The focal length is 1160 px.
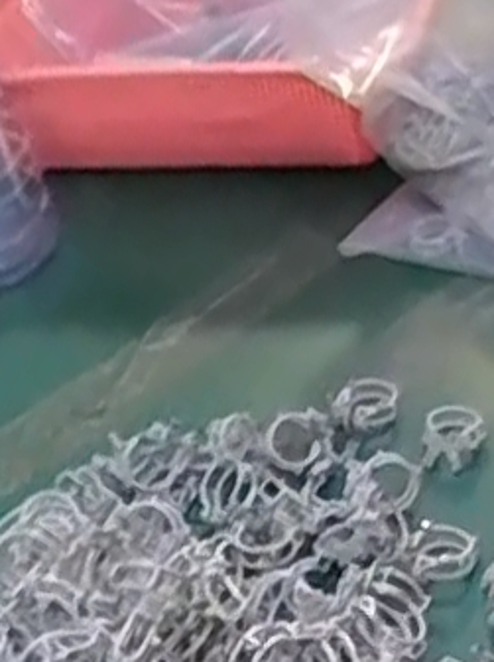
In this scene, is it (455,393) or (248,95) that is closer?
(455,393)

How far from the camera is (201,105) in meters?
0.659

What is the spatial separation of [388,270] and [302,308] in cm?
5.1

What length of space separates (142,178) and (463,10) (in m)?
0.215

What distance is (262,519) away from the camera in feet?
1.490

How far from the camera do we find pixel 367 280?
60.0cm

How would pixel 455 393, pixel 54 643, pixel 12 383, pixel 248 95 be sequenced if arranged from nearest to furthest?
pixel 54 643 → pixel 455 393 → pixel 12 383 → pixel 248 95

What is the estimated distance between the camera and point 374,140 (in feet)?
2.039

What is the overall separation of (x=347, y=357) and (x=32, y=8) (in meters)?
0.364

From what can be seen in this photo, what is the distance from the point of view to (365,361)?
546 mm

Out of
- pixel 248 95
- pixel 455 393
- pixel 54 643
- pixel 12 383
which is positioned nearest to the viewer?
pixel 54 643

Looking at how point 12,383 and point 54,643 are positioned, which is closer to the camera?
point 54,643

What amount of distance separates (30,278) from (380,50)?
0.227 metres

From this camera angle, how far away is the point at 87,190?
0.712 meters

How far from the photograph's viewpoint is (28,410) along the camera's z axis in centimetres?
54.9

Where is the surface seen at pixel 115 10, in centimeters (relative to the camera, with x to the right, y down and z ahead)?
(-8.4, -20.7, 78.5)

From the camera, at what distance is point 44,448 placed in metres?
0.527

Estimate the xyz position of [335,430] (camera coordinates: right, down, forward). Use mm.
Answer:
(38, 43, 502)

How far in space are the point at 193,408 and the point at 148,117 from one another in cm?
21.4

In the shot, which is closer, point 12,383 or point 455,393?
point 455,393

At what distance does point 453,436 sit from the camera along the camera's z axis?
48.2 centimetres

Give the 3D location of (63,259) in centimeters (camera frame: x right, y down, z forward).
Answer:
(-10.2, -4.0, 67.4)

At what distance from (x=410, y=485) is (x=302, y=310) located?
0.154 metres
